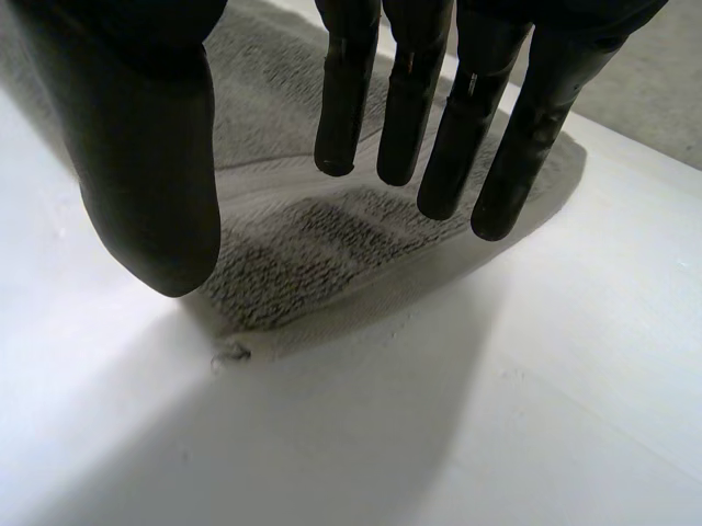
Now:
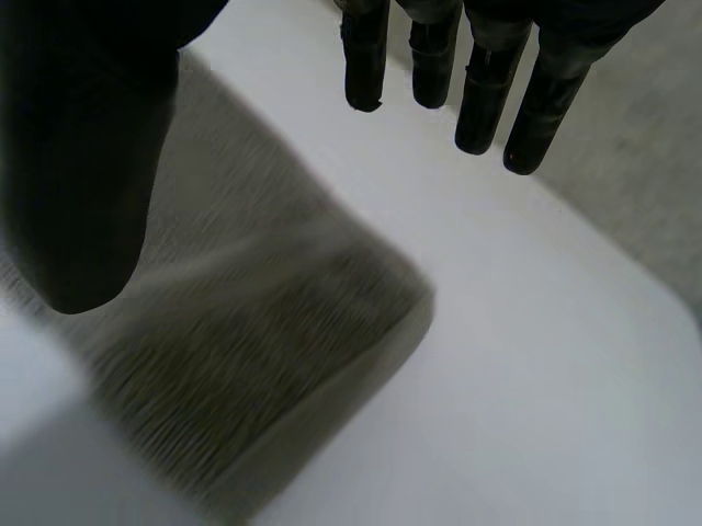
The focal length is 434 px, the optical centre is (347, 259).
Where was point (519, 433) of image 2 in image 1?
out of view
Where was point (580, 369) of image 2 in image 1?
out of view
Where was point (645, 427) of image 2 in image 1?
out of view
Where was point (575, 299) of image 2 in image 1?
out of view
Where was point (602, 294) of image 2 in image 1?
out of view
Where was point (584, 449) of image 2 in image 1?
out of view
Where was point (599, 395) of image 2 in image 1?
out of view
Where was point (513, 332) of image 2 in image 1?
out of view
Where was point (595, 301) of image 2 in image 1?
out of view
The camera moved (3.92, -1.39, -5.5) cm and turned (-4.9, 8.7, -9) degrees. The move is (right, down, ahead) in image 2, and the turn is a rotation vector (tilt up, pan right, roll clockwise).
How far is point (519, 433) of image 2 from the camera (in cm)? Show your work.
Same point in image 1: out of view, so can't triangulate
Depth by eye ≈ 25.9 cm
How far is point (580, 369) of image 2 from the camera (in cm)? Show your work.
Same point in image 1: out of view, so can't triangulate
Depth by eye ≈ 34.1 cm
